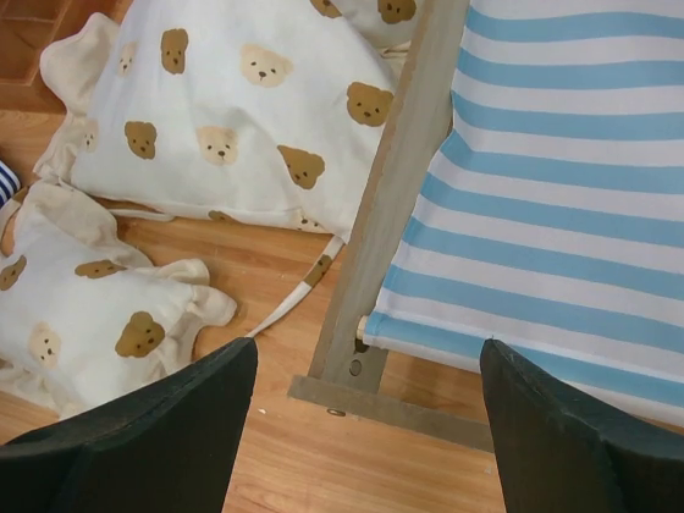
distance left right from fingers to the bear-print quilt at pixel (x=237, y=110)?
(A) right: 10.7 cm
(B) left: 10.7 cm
(B)
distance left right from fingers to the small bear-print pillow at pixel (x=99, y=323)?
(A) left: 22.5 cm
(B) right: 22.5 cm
(A)
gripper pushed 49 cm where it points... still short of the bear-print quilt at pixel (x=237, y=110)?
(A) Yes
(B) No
(B)
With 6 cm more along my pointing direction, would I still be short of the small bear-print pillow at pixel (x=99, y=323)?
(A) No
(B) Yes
(B)
